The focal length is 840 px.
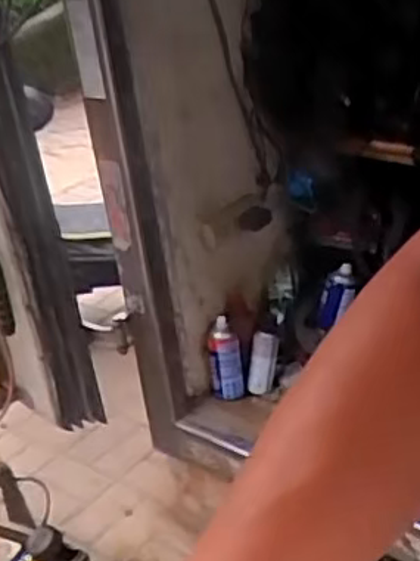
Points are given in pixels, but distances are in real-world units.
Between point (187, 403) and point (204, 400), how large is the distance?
37 mm

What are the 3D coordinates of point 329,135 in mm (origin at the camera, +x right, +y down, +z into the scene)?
(212, -254, 1509)

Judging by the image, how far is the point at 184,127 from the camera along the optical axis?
1.38 meters

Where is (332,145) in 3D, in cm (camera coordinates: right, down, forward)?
(22.0, -23.9, 152.7)

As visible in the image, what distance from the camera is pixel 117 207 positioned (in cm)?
138.7

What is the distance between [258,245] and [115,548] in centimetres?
68.8

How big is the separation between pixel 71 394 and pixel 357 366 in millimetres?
1281

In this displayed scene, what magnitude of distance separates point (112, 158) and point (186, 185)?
0.495ft

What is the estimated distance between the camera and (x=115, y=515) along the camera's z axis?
1772 millimetres

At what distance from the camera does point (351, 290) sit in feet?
5.15

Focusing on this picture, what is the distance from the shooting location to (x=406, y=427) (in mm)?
352

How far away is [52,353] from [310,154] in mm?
589

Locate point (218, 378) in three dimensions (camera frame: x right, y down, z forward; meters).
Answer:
(0.017, 0.188, 1.583)

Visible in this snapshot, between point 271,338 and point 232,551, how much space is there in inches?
50.24

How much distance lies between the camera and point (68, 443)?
1.99 meters

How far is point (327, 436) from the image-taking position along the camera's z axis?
33.7 centimetres

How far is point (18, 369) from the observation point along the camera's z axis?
5.111 feet

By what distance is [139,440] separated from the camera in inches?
76.95
